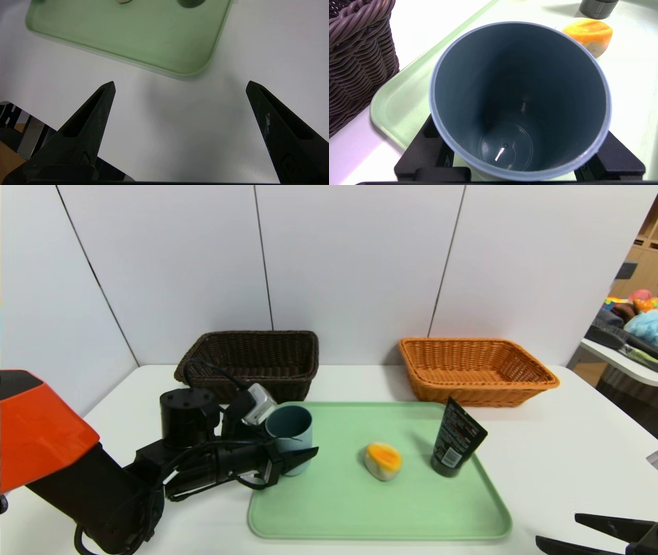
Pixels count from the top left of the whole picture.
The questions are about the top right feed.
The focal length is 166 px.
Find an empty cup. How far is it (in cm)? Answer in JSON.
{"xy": [519, 89], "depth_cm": 14.8}
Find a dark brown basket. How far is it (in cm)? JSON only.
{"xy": [354, 64], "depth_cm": 13.7}
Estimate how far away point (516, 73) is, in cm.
13.4
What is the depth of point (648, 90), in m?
0.19
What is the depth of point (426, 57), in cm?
21.6
